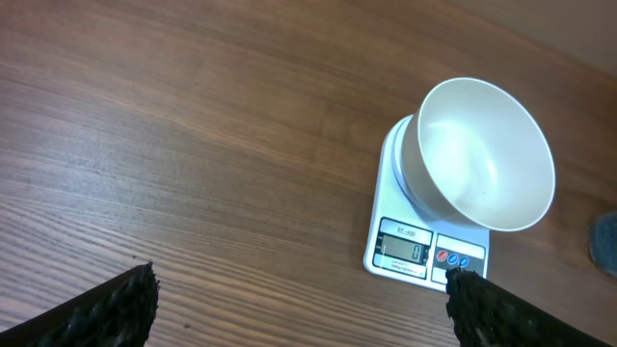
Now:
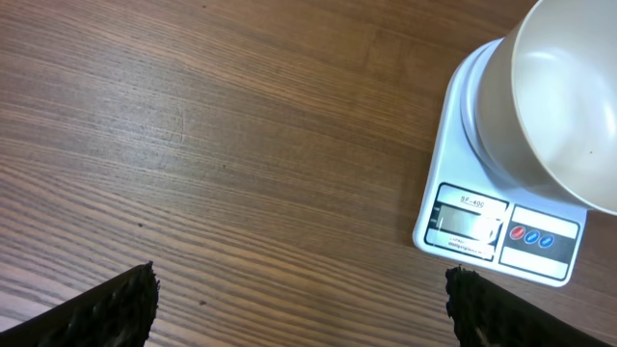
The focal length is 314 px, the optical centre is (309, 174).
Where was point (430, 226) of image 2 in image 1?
[376, 252]
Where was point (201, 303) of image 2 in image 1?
[185, 326]
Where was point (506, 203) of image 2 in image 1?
[431, 233]
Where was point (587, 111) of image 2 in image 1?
[478, 164]
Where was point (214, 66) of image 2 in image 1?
[203, 128]
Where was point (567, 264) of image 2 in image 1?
hidden
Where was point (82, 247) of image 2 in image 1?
[78, 277]
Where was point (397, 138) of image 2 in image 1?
[347, 184]
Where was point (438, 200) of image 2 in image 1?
[380, 230]
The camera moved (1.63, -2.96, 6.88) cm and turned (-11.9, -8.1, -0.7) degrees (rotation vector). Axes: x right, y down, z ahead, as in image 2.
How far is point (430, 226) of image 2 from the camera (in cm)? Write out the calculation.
Same point in image 1: (376, 252)
Lens distortion: small
With the camera's turn undone = (376, 252) rotated by (11.9, 8.1, 0.7) degrees = (421, 188)
Disparity in y = 188 - 226 = -38 px
Pixels from centre = 188 - 174 = 14 px
Depth = (focal length · move down - pixels from centre · move ahead) / disparity = (314 · (-2.96) - 14 · 6.88) / (-38) = (-929.44 - 96.32) / (-38) = -1025.76 / (-38) = 27.0 cm
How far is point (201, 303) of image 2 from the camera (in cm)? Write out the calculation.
Same point in image 1: (185, 326)
Lens distortion: small
With the camera's turn undone = (185, 326) rotated by (11.9, 8.1, 0.7) degrees = (240, 246)
Disparity in y = 246 - 303 = -57 px
Pixels from centre = 246 - 174 = 72 px
Depth = (focal length · move down - pixels from centre · move ahead) / disparity = (314 · (-2.96) - 72 · 6.88) / (-57) = (-929.44 - 495.36) / (-57) = -1424.8 / (-57) = 25.0 cm
